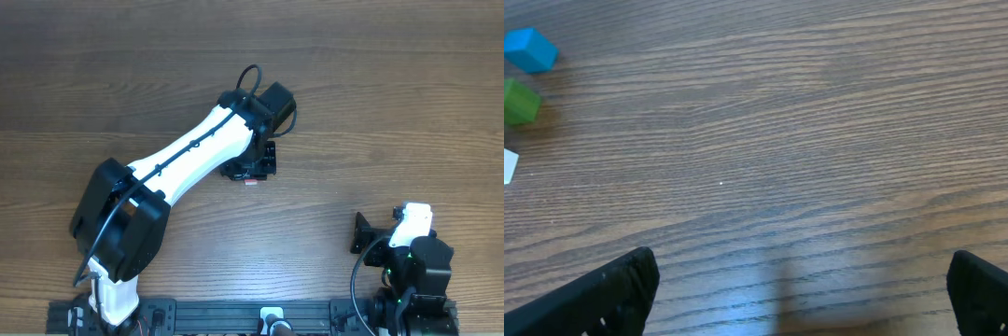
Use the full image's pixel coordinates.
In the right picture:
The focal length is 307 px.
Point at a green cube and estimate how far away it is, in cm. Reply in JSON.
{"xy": [517, 100], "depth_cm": 25.0}
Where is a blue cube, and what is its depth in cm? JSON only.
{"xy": [530, 49], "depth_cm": 27.5}
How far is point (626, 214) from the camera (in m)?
0.213
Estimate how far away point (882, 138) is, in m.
0.212
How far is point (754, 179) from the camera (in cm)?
21.2
